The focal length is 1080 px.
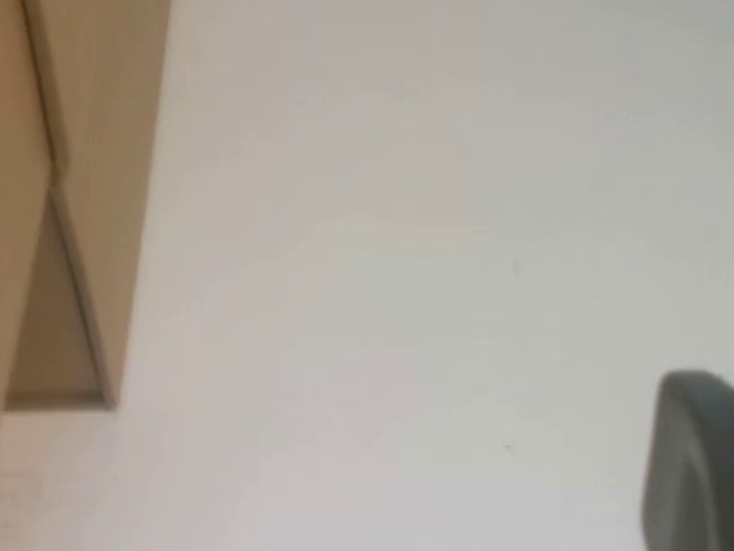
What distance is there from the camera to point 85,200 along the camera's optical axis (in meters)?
0.402

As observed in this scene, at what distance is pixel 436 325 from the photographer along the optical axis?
510 millimetres

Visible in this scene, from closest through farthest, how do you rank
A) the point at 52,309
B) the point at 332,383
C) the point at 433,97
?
the point at 52,309, the point at 332,383, the point at 433,97

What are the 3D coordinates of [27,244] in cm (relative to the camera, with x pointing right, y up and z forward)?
(-10.6, 1.0, 33.4)

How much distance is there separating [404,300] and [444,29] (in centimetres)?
22.2

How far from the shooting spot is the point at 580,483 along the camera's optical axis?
0.456 meters

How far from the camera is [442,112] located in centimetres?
61.4

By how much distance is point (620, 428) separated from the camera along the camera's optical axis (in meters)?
0.475

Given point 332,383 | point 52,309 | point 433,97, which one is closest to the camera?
point 52,309

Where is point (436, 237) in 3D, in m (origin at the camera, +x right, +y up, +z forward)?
(0.035, 0.019, 0.549)

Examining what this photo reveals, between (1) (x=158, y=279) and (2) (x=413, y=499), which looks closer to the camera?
(2) (x=413, y=499)

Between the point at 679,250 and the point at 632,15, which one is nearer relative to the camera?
the point at 679,250

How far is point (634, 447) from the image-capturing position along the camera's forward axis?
469 mm

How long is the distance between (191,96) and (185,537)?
282 mm

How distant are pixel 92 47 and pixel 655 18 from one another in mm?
399

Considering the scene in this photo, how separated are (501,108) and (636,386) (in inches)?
7.76

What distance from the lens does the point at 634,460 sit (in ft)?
1.524

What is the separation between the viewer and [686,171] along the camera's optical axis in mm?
584

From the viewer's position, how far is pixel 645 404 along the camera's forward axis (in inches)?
19.02

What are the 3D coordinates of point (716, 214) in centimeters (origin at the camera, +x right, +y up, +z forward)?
(17.8, 3.1, 56.3)

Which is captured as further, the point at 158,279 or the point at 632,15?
the point at 632,15

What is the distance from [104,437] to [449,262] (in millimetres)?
185

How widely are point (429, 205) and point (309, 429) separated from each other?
0.495 ft
